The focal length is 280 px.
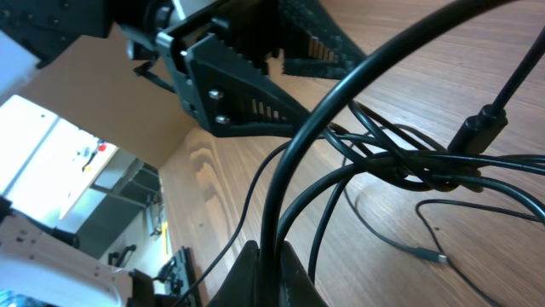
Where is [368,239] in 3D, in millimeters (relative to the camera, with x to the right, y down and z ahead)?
(133, 116, 370)

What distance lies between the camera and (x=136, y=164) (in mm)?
2358

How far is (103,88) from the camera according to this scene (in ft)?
2.466

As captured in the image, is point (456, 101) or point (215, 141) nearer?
point (456, 101)

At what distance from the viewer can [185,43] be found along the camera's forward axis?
0.158 m

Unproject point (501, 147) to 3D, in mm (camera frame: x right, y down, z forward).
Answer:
(269, -6, 318)

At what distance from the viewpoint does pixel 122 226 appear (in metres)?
2.728

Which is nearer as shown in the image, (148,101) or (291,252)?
(291,252)

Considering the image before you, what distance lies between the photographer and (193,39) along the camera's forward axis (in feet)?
0.528

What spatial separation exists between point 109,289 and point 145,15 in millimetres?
376

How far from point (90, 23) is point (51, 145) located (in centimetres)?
250.7

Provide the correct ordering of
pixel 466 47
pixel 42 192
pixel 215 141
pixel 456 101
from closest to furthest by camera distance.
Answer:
pixel 456 101 → pixel 466 47 → pixel 215 141 → pixel 42 192

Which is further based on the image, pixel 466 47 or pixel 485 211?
pixel 466 47

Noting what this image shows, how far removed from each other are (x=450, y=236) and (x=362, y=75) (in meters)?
0.325

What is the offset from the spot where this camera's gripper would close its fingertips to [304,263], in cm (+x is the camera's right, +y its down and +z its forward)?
(5.3, 13.2, 32.1)

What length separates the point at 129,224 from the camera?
2734 millimetres

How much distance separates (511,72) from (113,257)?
10.261 ft

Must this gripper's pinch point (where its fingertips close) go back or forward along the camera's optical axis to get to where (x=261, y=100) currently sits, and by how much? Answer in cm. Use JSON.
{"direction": "forward", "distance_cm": 5.6}

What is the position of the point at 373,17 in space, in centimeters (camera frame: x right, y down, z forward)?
(21.5, -28.1, 56.9)

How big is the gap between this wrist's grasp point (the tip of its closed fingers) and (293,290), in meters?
0.034

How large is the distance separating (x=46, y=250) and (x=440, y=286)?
461 mm

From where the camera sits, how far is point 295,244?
1.450 feet

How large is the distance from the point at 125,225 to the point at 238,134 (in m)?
3.019

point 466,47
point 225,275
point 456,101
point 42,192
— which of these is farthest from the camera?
point 42,192

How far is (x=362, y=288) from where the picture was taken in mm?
347

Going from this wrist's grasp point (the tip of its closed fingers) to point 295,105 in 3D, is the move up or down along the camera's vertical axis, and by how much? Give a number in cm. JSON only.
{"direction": "up", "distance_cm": 6.0}

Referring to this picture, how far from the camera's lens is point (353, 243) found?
38.1cm
